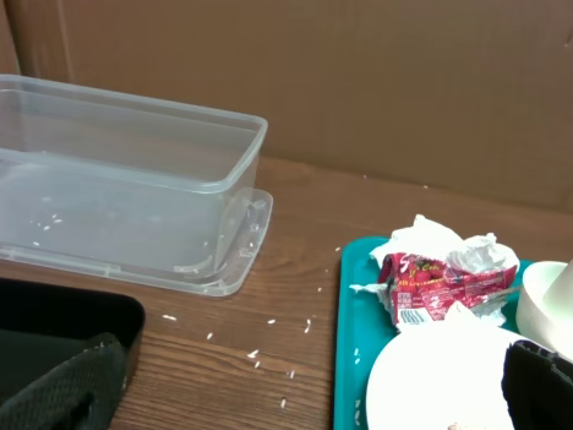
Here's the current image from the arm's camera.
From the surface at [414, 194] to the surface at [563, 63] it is 254 millimeters.
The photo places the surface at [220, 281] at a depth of 360 millimeters.
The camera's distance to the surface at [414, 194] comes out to 574 millimeters.
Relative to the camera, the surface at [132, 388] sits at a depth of 267 millimeters.
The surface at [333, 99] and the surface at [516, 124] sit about 260 millimeters from each other.
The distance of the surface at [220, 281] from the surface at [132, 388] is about 116 millimeters.
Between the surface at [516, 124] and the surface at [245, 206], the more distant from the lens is the surface at [516, 124].
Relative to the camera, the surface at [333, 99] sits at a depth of 568 millimeters.
